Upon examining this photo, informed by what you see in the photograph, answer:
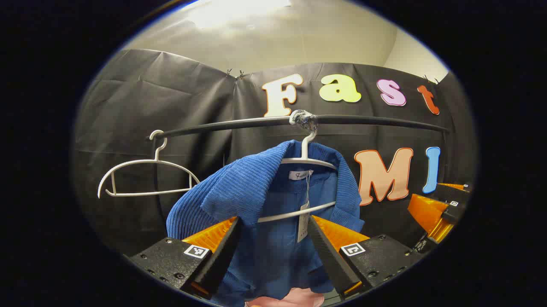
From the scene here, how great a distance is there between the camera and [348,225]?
0.605 ft

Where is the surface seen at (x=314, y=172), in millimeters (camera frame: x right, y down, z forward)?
(72, 33, 223)

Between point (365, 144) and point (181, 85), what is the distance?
0.974 m

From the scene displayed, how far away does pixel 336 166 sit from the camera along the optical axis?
21.6cm

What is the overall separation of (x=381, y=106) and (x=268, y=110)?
638 mm

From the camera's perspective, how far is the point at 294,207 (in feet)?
0.664

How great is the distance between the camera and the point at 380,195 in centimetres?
46.2

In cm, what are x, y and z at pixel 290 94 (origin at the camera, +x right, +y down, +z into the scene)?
(9.9, -38.3, 68.9)

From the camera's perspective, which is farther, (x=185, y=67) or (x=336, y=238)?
(x=185, y=67)

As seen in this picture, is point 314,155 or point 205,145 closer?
point 314,155

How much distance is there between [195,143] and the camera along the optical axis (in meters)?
0.610

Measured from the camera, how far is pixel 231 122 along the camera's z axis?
0.227 meters

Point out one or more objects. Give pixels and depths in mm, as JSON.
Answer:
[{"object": "blue shirt", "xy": [256, 192], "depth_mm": 128}]

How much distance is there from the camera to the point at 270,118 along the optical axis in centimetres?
21.7

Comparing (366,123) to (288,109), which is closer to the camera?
(366,123)

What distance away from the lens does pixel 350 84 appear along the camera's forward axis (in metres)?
0.565

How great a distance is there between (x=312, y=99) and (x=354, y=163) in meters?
0.422

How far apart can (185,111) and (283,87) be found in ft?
1.850
